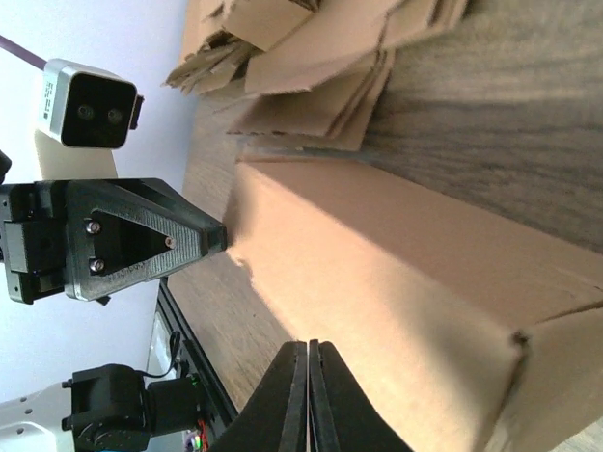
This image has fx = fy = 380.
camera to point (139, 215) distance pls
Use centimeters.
19.7 centimeters.
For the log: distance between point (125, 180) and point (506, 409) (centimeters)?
22.4 centimeters.
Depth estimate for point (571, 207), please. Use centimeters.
15.8 centimeters.
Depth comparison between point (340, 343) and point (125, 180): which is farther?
Point (125, 180).
